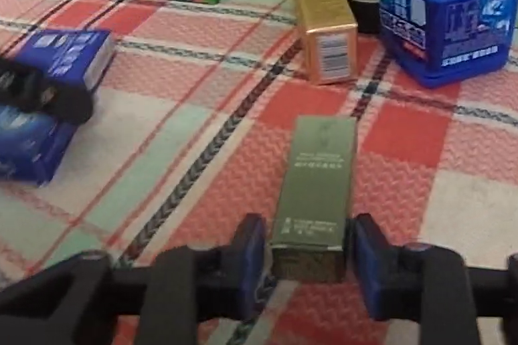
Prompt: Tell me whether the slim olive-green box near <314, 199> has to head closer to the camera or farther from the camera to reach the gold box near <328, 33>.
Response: Farther.

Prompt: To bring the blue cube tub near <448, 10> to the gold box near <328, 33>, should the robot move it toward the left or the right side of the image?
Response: Left.

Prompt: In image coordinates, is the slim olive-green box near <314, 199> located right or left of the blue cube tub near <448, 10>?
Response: Left.

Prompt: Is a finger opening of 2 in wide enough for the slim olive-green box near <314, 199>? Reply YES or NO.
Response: YES.

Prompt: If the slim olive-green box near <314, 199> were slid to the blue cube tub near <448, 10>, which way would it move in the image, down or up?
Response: Up.

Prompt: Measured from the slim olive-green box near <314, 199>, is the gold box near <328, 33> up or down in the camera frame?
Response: Up.

